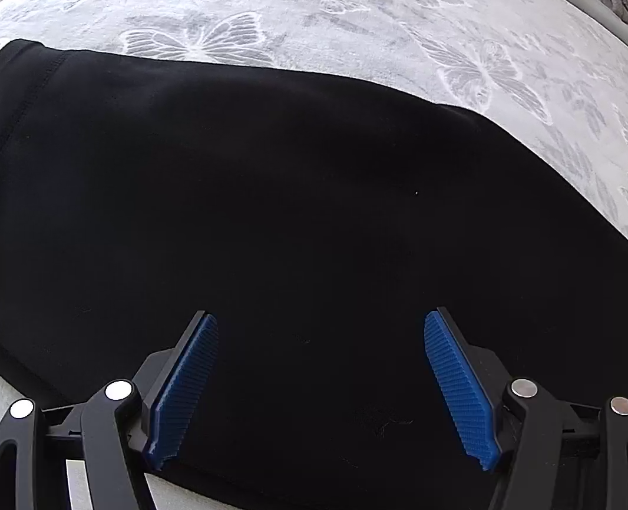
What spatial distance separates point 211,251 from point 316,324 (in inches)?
2.04

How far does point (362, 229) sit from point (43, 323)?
149 mm

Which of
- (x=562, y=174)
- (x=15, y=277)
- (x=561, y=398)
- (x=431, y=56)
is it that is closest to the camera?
(x=15, y=277)

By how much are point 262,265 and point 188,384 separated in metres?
0.068

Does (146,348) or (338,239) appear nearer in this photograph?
(146,348)

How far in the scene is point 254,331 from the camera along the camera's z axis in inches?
5.45

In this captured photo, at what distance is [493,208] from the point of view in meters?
0.190

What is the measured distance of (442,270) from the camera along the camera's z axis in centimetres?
16.6

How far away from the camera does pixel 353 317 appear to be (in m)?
0.149

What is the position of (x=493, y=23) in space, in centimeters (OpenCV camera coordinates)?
(23.4, -29.5, 36.2)

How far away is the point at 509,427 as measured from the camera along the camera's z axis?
0.065 m

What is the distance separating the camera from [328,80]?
18.0 centimetres

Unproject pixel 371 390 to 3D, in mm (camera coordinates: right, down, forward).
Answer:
(22, 54, 138)

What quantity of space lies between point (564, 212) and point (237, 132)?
210 mm

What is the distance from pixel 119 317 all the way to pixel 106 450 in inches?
3.33

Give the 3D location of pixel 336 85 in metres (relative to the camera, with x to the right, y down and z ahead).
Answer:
(0.011, -0.089, 0.177)

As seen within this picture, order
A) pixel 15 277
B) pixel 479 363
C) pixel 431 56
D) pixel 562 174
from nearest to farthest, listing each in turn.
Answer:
pixel 479 363
pixel 15 277
pixel 562 174
pixel 431 56

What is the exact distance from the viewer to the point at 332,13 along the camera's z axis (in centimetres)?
28.1

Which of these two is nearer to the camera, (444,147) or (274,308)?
(274,308)

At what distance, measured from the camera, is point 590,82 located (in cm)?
36.3

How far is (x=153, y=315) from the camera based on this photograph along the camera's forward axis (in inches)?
5.23

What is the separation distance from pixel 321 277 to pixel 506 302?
97 mm
